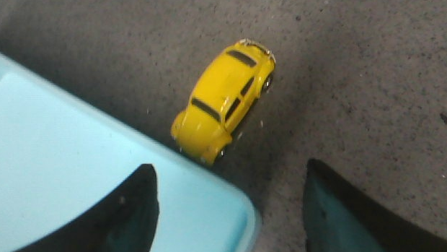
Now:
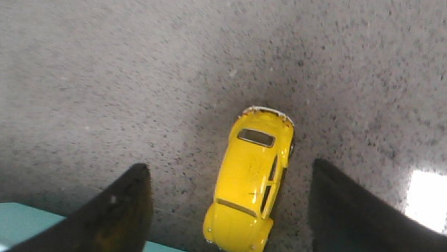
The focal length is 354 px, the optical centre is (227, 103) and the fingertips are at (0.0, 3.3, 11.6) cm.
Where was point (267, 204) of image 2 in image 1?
[232, 116]
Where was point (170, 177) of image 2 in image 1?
[157, 84]
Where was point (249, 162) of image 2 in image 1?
[229, 71]
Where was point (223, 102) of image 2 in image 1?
[223, 33]
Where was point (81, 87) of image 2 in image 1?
out of view
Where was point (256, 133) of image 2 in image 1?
[242, 55]
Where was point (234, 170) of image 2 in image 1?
[215, 75]
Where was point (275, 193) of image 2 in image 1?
[242, 112]
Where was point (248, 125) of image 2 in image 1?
[238, 49]
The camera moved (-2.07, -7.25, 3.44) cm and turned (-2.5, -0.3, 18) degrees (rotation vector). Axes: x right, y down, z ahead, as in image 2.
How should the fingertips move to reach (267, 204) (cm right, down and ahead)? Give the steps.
Match in image 1: (232, 116)
Lens distortion: small
Without the rotation = (232, 116) rotated by (2.5, 0.3, -18) degrees = (235, 98)
Shift in y = 98 - 204 = -106 px
Pixels from centre = 98 - 103 = -5 px
Depth = (focal length * move down - pixels from centre * move ahead) / shift = (354 * (-7.25) - (-5) * 3.44) / (-106) = (-2566.5 - (-17.2)) / (-106) = -2549.3 / (-106) = 24.1 cm
Right of the camera = (x - centre x) * depth / focal length = (267 - 227) * 24.1 / 354 = 2.7 cm
Down from the camera = (y - centre y) * depth / focal length = (204 - 103) * 24.1 / 354 = 6.9 cm
Offset = (right, down, depth) - fingertips = (2.7, 6.9, 24.1) - (0.0, 3.3, 11.6) = (2.7, 3.6, 12.5) cm
Would the fingertips close on that exact spot? no
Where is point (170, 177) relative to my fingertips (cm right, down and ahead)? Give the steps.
Match in image 1: (157, 84)
Lens distortion: small
Without the rotation = (157, 84) rotated by (2.5, 0.3, -18) degrees = (154, 91)
Shift in y = 91 - 177 = -86 px
Pixels from centre = 91 - 103 = -12 px
Depth = (focal length * move down - pixels from centre * move ahead) / shift = (354 * (-7.25) - (-12) * 3.44) / (-86) = (-2566.5 - (-41.28)) / (-86) = -2525.22 / (-86) = 29.4 cm
Right of the camera = (x - centre x) * depth / focal length = (170 - 227) * 29.4 / 354 = -4.7 cm
Down from the camera = (y - centre y) * depth / focal length = (177 - 103) * 29.4 / 354 = 6.1 cm
Offset = (right, down, depth) - fingertips = (-4.7, 6.1, 29.4) - (0.0, 3.3, 11.6) = (-4.7, 2.8, 17.8) cm
Would the fingertips close on that exact spot? no
